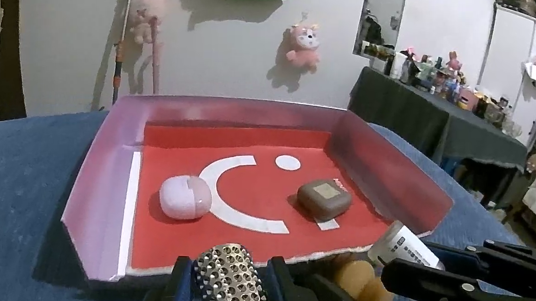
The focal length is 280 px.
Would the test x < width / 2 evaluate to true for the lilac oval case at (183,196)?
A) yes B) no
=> A
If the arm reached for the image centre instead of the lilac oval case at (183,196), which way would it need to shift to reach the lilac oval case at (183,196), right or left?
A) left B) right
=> A
